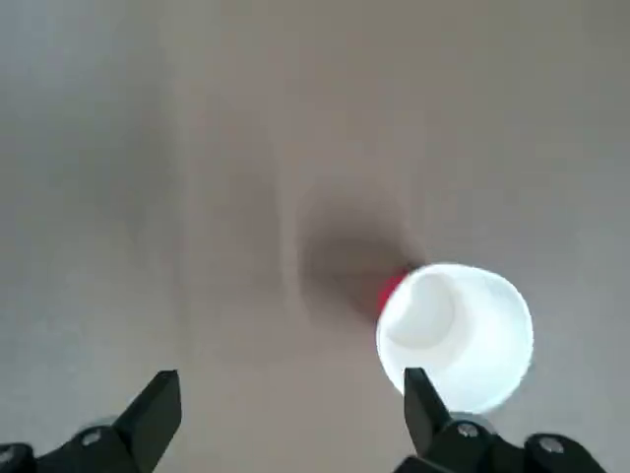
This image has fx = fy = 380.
Q: Where in the image do you see a red cup, and how far from the camera (in centimetres)? Not visible? Then just say null.
A: (455, 338), 26.3 cm
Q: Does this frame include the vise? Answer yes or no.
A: No
